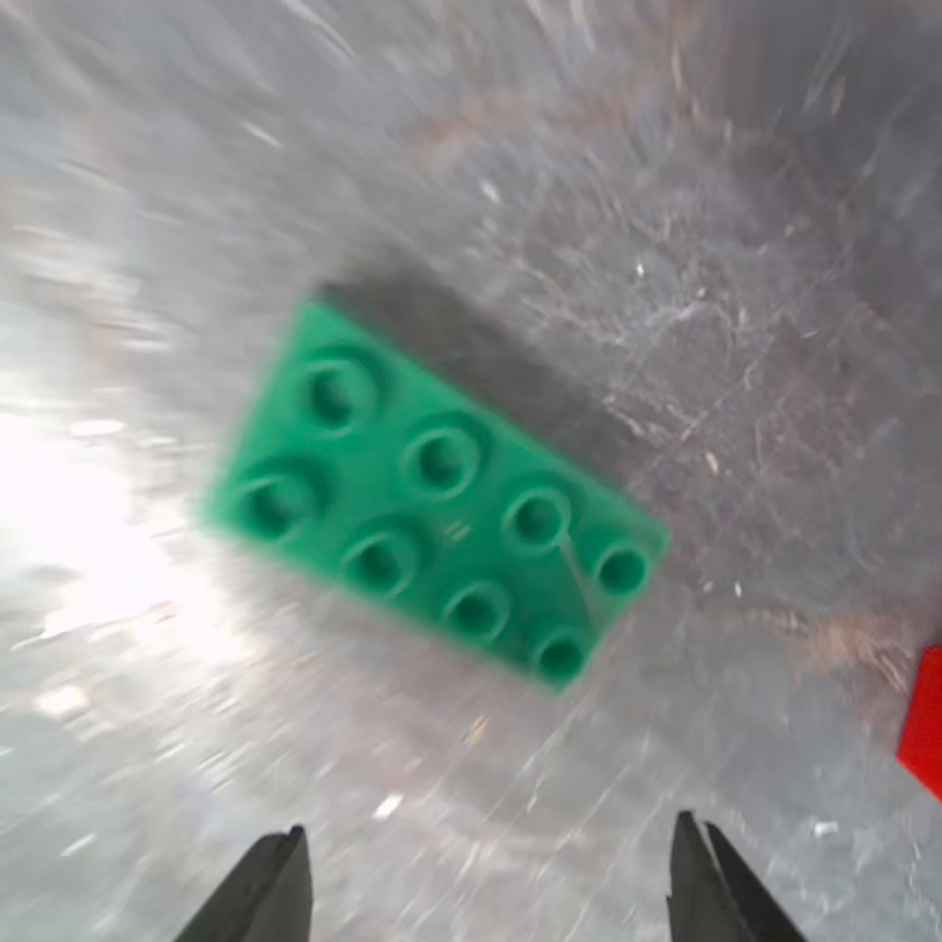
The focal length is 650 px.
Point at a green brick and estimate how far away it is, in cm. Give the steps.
Pixel: (385, 481)
Endpoints: (257, 405), (619, 615)
Size in pixels = sqrt((619 - 257)^2 + (615 - 405)^2) = 419 px
Actual size: about 6.2 cm
Depth = focal length * actual size / size in pixels = 650 * 6.2 / 419 = 9.6 cm
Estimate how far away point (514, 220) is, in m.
0.10
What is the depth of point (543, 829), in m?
0.15
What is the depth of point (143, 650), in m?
0.11
